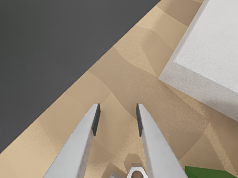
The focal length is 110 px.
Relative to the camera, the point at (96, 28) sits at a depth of 46 in.
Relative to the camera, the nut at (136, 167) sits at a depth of 4 in.
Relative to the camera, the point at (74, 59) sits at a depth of 44 in.
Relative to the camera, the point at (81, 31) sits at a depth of 46 in.
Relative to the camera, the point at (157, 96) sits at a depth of 5 in.
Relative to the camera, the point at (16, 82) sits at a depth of 43 in.
